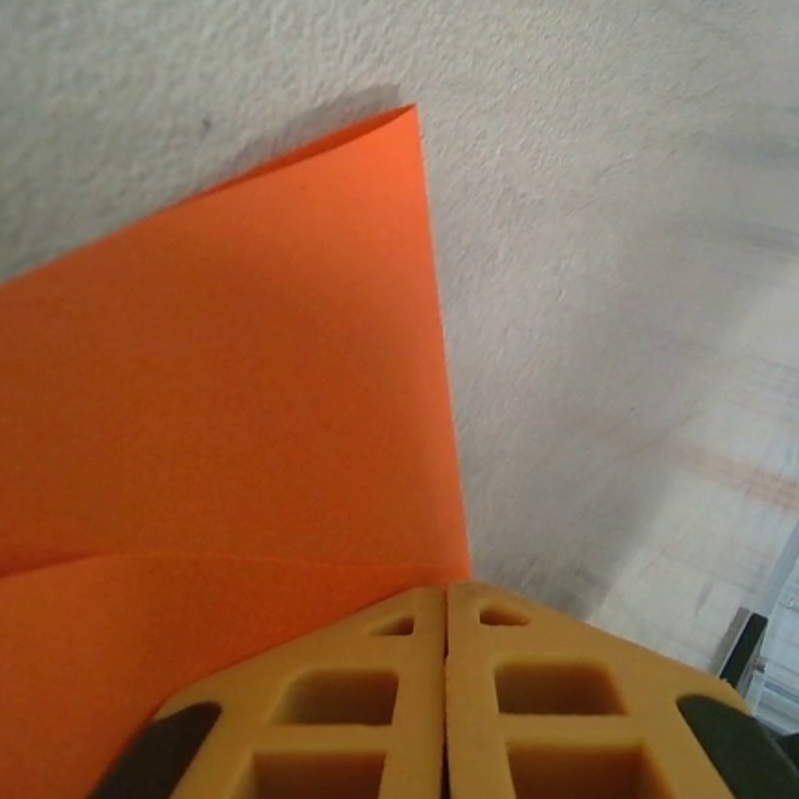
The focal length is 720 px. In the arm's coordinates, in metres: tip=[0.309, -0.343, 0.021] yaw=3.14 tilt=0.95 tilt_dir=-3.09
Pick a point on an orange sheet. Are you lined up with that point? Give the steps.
Orange sheet: at (166, 453)
Spot straight below the gripper: (411, 598)
Error right in the picture ≈ -0.032 m
Error up in the picture ≈ 0.039 m
Picture right, in the arm's axes = (cos(yaw), sin(yaw)) = (cos(3.14), sin(3.14)) = (-1.000, 0.002)
Picture up, in the arm's axes = (-sin(yaw), cos(yaw)) = (-0.002, -1.000)
Move = error right * picture right + error up * picture up = -0.032 * (-1.000, 0.002) + 0.039 * (-0.002, -1.000) = (0.032, -0.039) m
New position = tip + move = (0.309, -0.343) + (0.032, -0.039) = (0.341, -0.382) m
Length of the move = sqrt(0.032^2 + (-0.039)^2) = 0.050 m
Lined up (within 0.02 m)? 0.050 >= 0.02, so no
